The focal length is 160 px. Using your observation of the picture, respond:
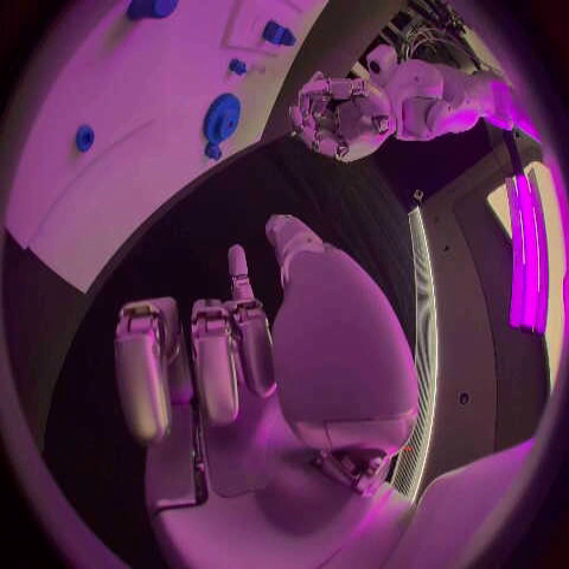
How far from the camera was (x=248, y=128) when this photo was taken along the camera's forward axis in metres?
0.23

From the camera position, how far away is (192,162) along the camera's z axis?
0.18 m

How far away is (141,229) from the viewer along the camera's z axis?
0.16 m

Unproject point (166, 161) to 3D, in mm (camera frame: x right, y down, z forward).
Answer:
(-133, -115, 137)

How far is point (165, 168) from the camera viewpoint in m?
0.14

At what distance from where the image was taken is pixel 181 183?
186 mm

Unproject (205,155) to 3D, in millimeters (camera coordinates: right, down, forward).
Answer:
(-111, -154, 193)

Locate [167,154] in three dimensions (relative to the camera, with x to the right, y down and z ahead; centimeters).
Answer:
(-12.8, -11.8, 13.1)

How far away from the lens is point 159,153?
0.12 metres

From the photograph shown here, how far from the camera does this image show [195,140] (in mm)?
154

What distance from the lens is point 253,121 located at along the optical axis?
0.739 ft

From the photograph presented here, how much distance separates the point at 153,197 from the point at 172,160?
44mm

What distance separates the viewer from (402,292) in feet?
4.60
